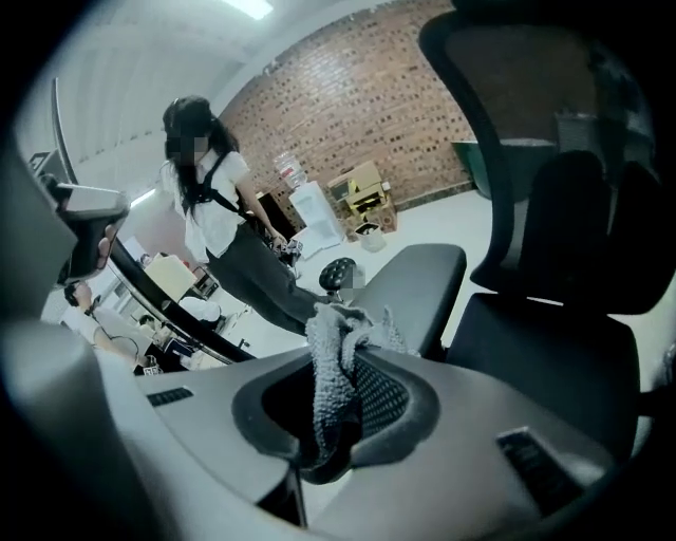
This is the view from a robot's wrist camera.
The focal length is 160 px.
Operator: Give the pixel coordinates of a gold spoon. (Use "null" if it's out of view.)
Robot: null
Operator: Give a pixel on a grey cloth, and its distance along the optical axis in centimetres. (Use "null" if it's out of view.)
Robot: (336, 348), 9cm
